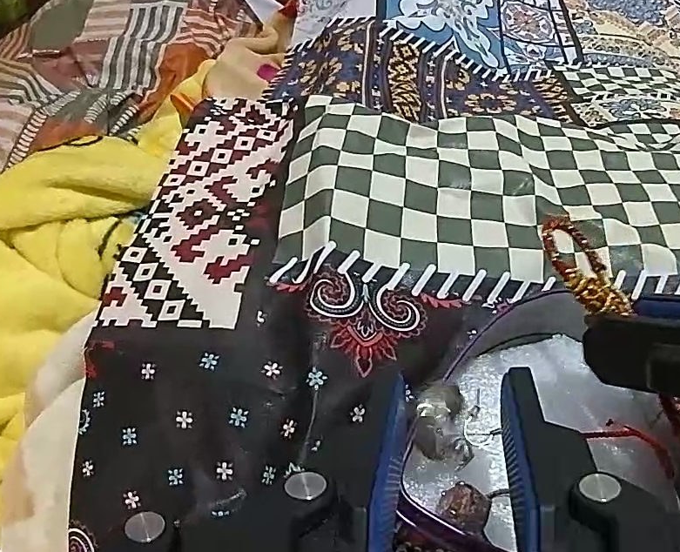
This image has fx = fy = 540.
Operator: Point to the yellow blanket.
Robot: x=2, y=299
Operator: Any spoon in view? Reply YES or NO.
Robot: NO
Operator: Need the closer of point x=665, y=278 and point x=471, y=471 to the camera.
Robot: point x=471, y=471
